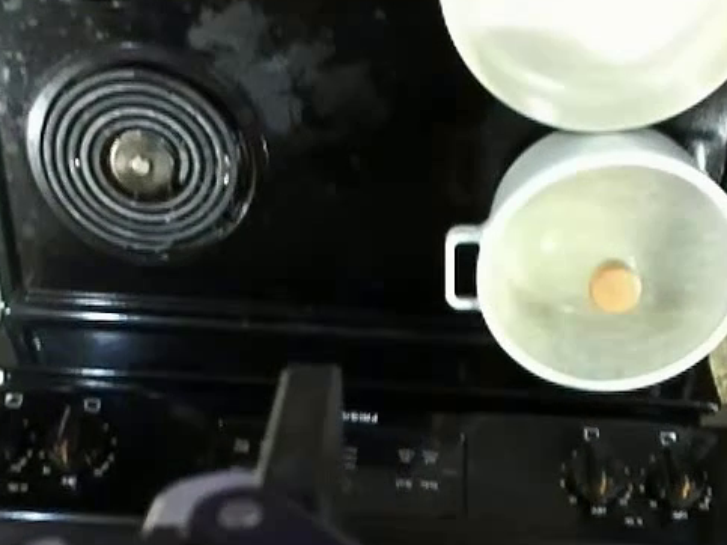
The black coil-burner stove located at (x=342, y=214) — depth in centimeters? Roughly is fine.
112 centimetres
What distance is there between the black coil-burner stove located at (x=342, y=214) and point (x=249, y=38) in centimeters? Roughly is fine.
20 centimetres
Is the camera more than 200 centimetres away from point (x=249, y=38)? Write 1 for yes and 0 for no.
0
the lidded white two-handled pot located at (x=560, y=258) further than 50 centimetres from cam
Write 1 for yes and 0 for no.
1
Say the depth of point (x=688, y=77). (Unit: centimeters) Roughly is fine.
98 centimetres
